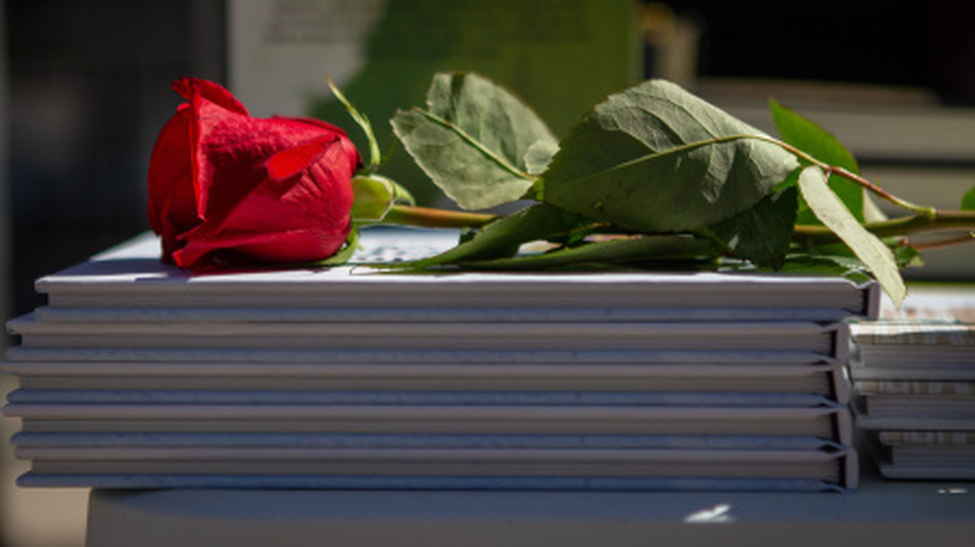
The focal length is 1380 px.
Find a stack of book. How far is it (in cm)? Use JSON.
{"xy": [919, 387], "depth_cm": 40.4}
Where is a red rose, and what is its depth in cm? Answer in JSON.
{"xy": [248, 183], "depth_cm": 39.6}
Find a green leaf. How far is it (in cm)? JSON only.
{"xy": [663, 161], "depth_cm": 39.7}
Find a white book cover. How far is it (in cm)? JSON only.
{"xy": [441, 289], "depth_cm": 38.5}
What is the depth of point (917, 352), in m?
0.409
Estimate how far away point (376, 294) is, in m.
0.386
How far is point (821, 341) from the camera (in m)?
0.388
